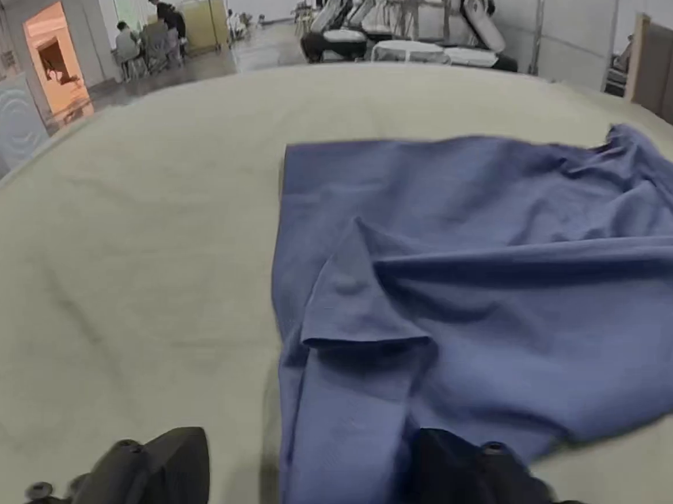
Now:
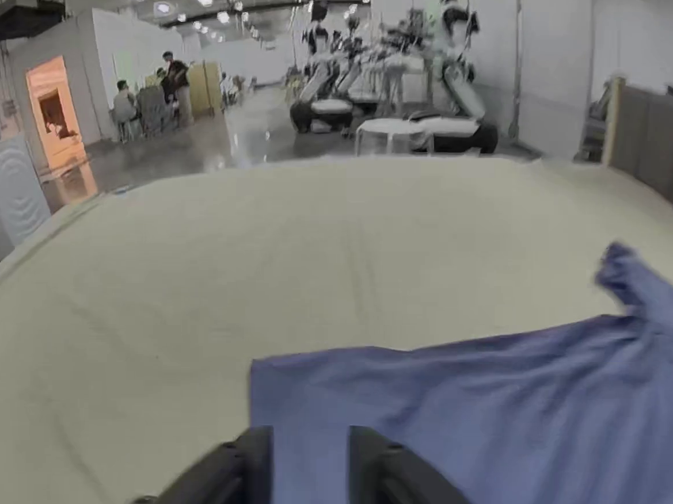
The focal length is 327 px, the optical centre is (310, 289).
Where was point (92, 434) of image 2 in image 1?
[79, 279]
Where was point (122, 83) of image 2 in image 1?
[122, 24]
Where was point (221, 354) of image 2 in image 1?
[234, 189]
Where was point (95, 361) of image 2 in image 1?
[93, 217]
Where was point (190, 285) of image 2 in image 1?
[201, 147]
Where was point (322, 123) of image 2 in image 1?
[335, 53]
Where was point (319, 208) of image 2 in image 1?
[337, 90]
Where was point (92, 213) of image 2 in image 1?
[98, 121]
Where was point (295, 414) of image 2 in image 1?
[321, 227]
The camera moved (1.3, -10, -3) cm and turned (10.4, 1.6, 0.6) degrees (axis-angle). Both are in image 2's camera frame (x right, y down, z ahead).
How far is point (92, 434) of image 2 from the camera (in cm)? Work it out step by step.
In image 1: (79, 279)
Lens distortion: too large to triangulate
Depth by eye ≈ 23.8 cm
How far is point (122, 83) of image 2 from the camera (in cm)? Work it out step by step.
In image 1: (122, 24)
Lens distortion: too large to triangulate
Depth by eye ≈ 482.6 cm
